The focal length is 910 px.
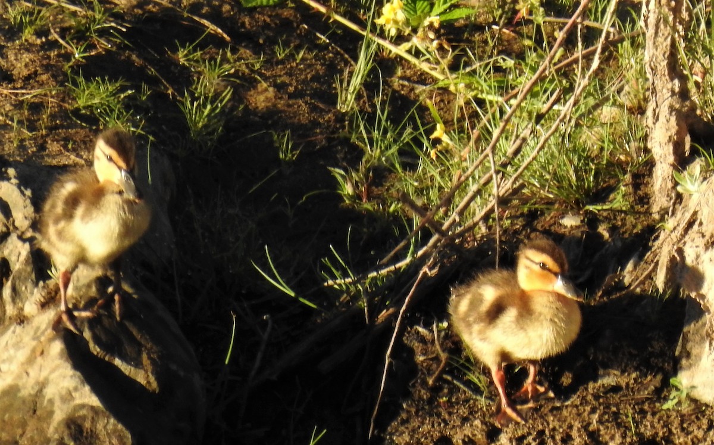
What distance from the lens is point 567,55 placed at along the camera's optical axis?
5812 mm

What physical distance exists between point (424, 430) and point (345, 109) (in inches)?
100.0

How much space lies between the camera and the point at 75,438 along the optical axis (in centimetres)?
357

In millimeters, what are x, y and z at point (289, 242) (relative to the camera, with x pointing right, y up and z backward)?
(-395, -115, -5305)

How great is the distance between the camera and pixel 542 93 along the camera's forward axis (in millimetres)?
5191

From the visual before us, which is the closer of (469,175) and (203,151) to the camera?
(469,175)

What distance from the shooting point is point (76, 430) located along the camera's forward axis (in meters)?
3.58

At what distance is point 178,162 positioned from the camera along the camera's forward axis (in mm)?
5492

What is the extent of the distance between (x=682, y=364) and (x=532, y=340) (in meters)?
0.72

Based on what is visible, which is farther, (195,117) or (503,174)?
(195,117)

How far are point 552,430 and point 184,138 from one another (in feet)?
9.54

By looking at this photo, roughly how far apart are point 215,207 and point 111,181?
4.22 feet

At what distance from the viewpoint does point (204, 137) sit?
5.57 m

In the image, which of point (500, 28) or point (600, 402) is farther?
point (500, 28)

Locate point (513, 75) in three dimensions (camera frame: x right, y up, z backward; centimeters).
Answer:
(97, 90, -559)

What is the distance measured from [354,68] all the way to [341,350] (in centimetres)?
250

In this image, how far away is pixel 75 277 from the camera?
13.8 ft

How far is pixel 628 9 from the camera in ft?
19.7

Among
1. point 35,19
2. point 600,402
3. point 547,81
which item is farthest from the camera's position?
point 35,19

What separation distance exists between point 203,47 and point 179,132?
865mm

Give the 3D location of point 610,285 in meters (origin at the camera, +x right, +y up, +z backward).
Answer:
(1.26, -0.31, -4.49)

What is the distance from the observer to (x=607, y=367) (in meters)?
4.20

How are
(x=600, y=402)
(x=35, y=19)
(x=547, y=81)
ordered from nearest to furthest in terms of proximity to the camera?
(x=600, y=402), (x=547, y=81), (x=35, y=19)
